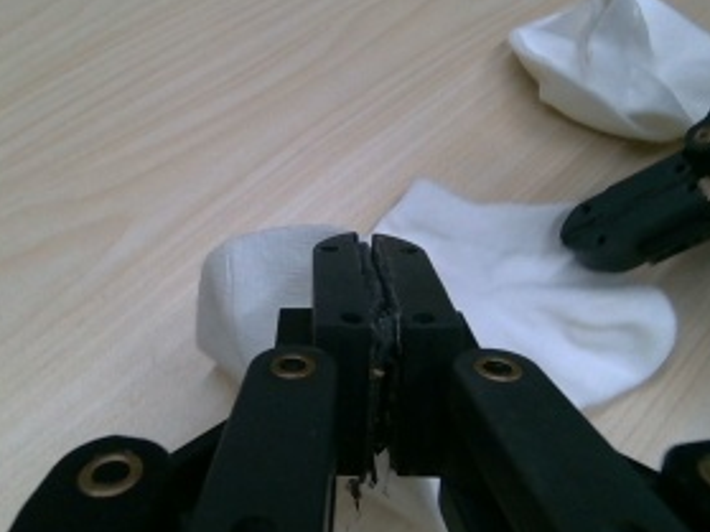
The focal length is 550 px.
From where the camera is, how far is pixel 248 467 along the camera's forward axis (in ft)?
0.184

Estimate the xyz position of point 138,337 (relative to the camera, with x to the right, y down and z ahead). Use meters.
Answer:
(-0.066, 0.022, 0.166)

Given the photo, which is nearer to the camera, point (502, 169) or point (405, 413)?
point (405, 413)

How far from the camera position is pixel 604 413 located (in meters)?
0.168

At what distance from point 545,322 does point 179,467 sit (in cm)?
14.0

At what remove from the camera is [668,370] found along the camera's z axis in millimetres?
177

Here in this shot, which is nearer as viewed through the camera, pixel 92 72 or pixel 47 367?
pixel 47 367

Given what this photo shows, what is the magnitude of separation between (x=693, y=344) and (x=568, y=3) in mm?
179

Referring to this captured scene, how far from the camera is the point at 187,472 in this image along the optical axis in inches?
2.50

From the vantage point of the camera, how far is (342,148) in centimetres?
21.2

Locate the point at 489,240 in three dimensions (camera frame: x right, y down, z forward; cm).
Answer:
(4.5, -0.9, 19.1)

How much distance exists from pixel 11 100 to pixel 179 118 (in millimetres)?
69

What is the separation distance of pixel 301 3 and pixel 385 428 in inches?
9.09

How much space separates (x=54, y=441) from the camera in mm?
148

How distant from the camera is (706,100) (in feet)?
0.793

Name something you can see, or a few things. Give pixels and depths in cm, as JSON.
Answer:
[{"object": "sock", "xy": [530, 291], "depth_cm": 18.2}]

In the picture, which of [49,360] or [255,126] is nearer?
[49,360]

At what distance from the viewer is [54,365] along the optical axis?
6.24 inches
